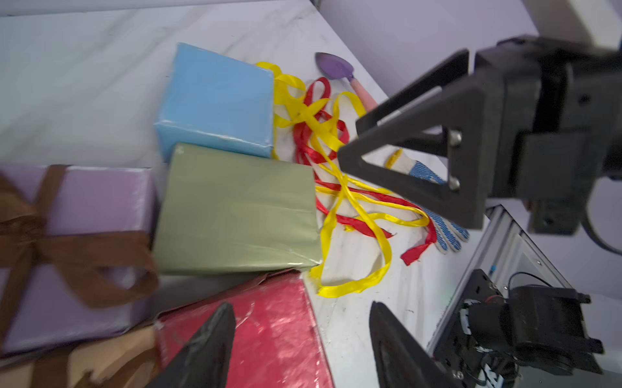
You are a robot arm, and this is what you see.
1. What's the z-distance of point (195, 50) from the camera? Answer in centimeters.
The depth is 29.2 centimeters.
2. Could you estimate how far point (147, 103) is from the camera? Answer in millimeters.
324 millimeters, roughly.
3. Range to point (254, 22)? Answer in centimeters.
About 48.2 centimeters.
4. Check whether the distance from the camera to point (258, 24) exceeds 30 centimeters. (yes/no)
yes
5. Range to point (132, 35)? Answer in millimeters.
Approximately 359 millimeters.
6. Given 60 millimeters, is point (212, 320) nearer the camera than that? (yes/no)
no
